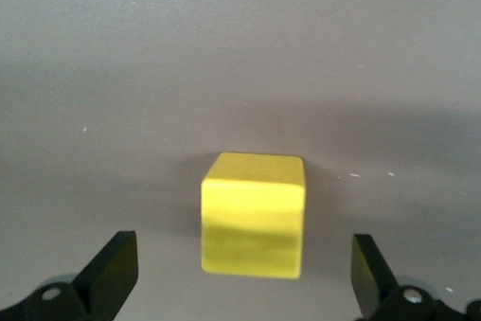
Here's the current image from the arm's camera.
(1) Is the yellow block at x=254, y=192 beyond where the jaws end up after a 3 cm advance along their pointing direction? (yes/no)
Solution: no
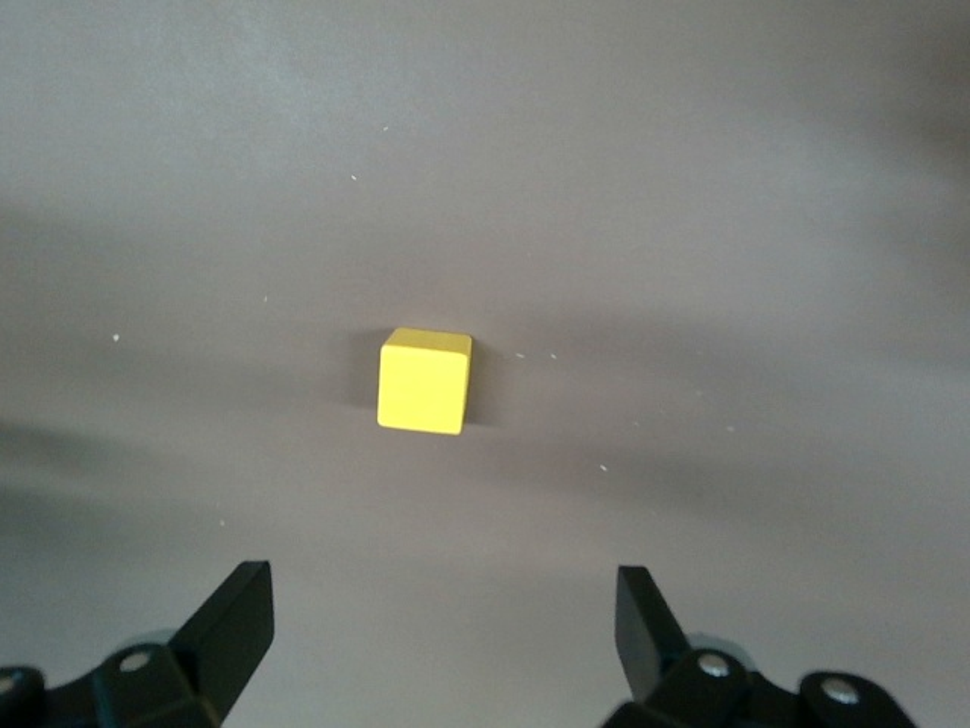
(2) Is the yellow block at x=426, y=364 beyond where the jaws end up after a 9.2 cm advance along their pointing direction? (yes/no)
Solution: yes
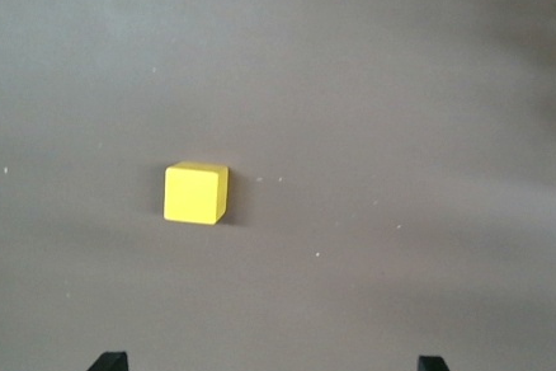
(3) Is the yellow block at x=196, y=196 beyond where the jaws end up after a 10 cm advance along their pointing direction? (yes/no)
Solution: yes
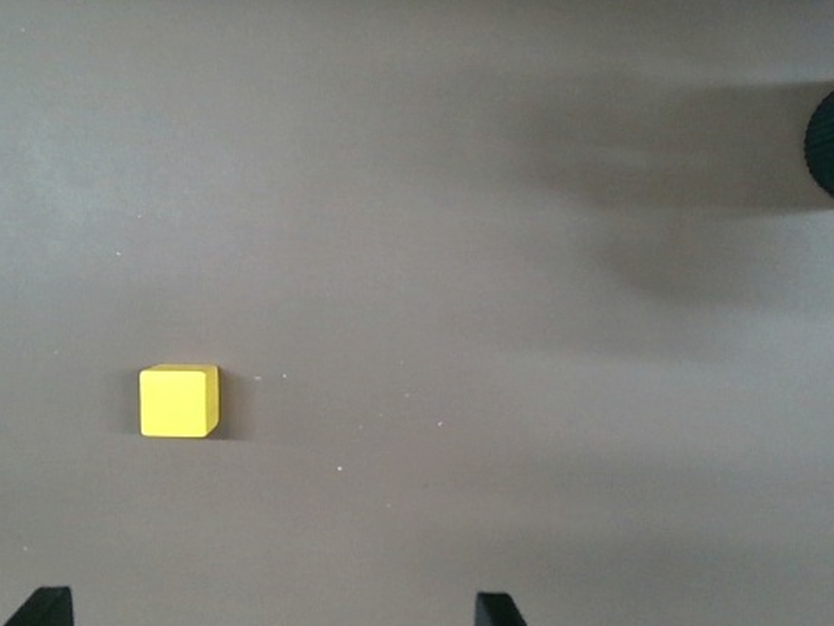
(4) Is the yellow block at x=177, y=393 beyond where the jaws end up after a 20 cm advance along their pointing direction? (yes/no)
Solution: yes
